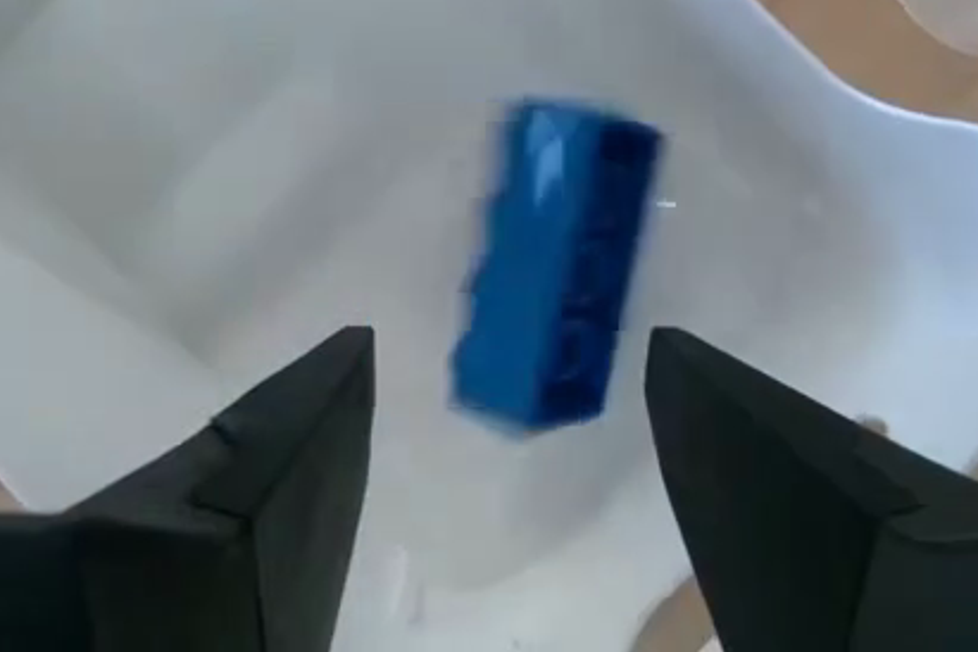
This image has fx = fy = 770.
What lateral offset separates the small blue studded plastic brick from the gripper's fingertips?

My estimate is 1.3 cm to the right.

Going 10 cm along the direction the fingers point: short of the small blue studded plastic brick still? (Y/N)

N

